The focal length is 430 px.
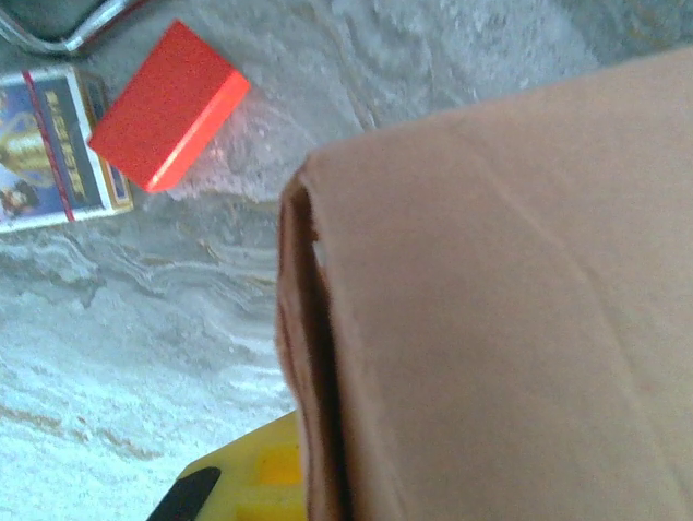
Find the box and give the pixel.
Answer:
(500, 305)

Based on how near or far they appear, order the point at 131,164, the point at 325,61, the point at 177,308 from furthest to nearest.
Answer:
the point at 177,308
the point at 325,61
the point at 131,164

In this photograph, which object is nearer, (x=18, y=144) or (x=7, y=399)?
(x=18, y=144)

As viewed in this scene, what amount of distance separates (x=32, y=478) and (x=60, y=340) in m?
0.08

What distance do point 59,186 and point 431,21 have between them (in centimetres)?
17.5

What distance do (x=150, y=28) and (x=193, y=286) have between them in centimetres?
11.6

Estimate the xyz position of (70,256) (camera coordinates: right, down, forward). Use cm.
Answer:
(-13.2, -0.2, 20.4)

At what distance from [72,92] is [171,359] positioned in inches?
5.06

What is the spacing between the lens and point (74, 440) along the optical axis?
0.742 ft

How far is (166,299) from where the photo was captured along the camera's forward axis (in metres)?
0.21

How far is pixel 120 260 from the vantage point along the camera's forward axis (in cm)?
20.6

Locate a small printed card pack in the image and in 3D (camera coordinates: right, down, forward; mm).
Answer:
(47,146), at (-123, -46, 175)

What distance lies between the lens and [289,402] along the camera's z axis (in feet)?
0.74

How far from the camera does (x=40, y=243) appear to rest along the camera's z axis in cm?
20.2

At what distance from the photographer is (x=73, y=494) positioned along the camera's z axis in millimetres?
233

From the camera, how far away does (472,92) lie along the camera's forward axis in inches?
7.71

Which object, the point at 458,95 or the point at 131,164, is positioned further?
the point at 458,95

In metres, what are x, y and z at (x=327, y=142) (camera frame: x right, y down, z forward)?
(-0.009, -0.054, 0.198)

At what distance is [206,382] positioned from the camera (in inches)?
8.74

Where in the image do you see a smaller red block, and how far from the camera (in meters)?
(167, 103), 0.163 meters
